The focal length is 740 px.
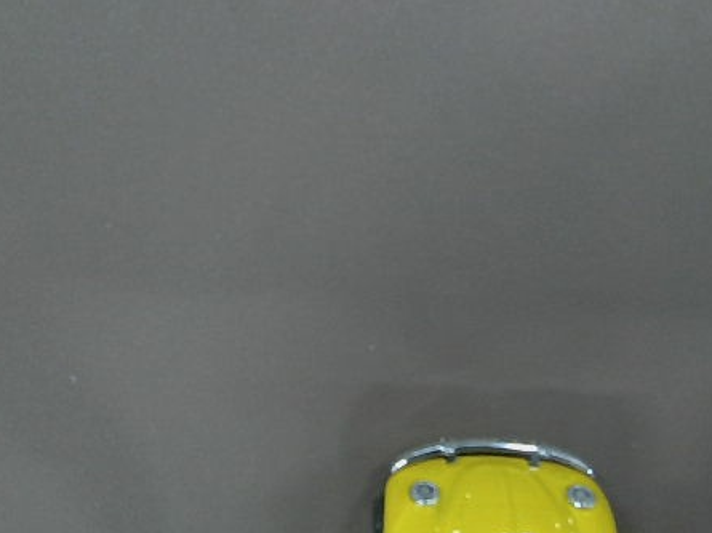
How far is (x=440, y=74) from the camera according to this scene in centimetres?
16.7

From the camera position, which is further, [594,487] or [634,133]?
[634,133]

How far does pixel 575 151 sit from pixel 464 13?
4.0cm

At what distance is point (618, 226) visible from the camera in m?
0.169

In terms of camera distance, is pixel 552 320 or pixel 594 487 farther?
pixel 552 320

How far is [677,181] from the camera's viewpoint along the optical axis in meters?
0.169

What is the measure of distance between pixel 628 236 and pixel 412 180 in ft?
0.168

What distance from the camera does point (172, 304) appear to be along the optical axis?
164mm

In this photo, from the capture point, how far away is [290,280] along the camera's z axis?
16.5cm

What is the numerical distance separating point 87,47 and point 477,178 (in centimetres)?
9.0

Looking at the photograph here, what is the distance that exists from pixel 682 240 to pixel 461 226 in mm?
51

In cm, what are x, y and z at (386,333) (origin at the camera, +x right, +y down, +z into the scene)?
(0.7, 1.5, 16.6)

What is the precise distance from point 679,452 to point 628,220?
55mm

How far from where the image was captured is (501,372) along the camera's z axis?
168 mm

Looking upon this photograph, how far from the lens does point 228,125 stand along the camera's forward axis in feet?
0.539

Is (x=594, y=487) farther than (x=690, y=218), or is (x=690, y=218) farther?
(x=690, y=218)

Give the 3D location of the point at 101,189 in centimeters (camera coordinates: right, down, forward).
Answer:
(-5.6, -1.7, 16.3)

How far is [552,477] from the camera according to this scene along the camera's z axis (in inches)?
5.74

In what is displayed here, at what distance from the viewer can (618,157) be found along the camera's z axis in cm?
16.9

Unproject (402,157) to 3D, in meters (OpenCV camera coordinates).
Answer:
(0.010, -0.024, 0.166)

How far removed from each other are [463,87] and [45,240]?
0.098 metres
